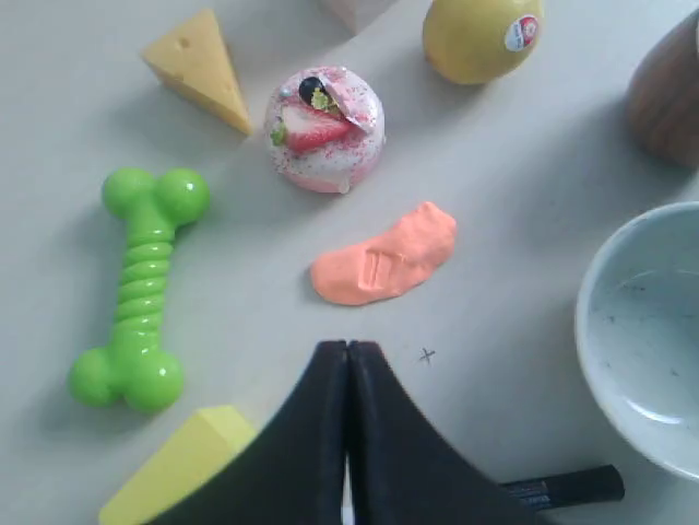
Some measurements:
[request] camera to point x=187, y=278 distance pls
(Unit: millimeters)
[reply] 306 mm
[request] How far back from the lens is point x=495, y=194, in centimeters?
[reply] 30.6 cm
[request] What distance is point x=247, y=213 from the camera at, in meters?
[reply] 0.313 m
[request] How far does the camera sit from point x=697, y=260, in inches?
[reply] 11.0 in
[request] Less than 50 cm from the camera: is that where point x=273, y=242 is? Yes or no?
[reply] yes
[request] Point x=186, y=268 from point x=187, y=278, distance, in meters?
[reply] 0.006 m
